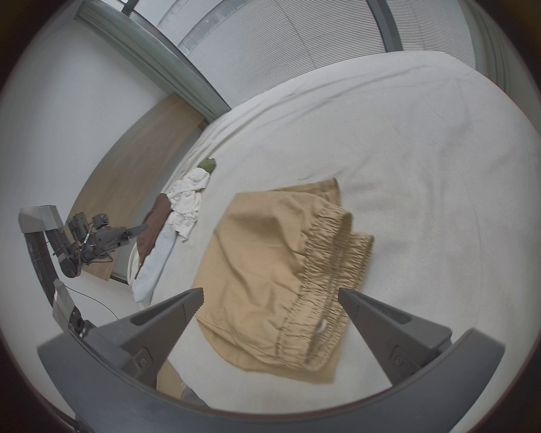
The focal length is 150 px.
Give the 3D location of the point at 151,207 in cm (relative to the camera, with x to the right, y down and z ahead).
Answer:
(-81.2, -6.8, 83.4)

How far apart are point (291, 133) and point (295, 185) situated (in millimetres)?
186

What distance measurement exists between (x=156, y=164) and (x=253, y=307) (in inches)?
45.86

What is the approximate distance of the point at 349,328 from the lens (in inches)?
4.61

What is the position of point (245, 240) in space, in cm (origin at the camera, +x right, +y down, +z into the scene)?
(-3.5, 3.4, 20.9)

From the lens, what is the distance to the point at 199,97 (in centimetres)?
95.0

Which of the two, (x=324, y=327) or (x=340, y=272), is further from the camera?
(x=340, y=272)

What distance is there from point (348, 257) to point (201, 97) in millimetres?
1490

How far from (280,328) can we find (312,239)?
8.9 cm

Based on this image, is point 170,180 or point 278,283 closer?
point 278,283

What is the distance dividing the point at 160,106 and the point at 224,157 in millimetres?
1039

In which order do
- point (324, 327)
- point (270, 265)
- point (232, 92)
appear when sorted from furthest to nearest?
point (232, 92) → point (270, 265) → point (324, 327)

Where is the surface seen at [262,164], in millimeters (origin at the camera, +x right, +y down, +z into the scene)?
(-17, -130, 344)

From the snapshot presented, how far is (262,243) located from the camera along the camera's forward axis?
0.642 feet

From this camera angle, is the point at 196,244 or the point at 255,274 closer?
the point at 255,274

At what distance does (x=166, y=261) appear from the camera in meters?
0.399

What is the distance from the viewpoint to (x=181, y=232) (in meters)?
0.396

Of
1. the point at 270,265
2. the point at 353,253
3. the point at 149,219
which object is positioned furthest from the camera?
the point at 149,219

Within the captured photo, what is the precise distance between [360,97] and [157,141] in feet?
4.068

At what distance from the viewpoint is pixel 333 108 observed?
30.8 cm

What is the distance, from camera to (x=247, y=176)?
35.6 centimetres

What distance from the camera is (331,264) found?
13.5 centimetres

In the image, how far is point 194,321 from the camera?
0.230 meters
